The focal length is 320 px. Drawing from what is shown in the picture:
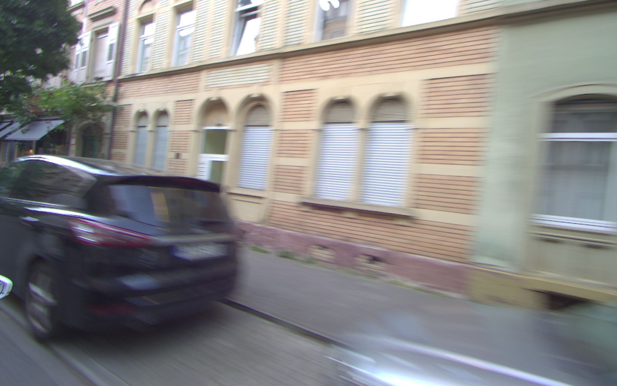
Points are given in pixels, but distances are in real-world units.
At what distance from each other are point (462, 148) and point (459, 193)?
754 millimetres

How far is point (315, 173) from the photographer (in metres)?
7.10

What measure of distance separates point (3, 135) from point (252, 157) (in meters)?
14.9

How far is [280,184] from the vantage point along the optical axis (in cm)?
749

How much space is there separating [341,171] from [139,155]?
7667 mm

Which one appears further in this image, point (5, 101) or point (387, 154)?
point (5, 101)

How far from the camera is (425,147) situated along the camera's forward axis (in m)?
5.85

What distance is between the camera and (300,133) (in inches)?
287

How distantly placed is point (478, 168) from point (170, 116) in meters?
8.63

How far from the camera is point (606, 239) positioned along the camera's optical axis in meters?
4.51

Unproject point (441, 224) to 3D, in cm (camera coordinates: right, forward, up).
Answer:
(234, 566, -40)

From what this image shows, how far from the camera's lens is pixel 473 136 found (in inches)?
214

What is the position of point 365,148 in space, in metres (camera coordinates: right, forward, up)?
(1.16, 6.57, 1.07)

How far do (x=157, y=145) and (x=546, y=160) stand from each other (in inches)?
406

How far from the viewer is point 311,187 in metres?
7.05

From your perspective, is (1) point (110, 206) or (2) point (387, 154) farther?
(2) point (387, 154)

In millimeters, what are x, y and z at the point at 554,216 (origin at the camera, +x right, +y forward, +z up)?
(4068, 5265, -238)

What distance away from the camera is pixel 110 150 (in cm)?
1145

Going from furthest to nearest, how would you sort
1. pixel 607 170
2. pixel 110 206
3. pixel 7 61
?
pixel 7 61, pixel 607 170, pixel 110 206

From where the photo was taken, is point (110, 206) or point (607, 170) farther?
point (607, 170)

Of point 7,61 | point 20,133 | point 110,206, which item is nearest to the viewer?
point 110,206

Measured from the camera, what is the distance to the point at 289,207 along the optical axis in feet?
24.1

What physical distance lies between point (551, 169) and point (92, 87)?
47.9 ft
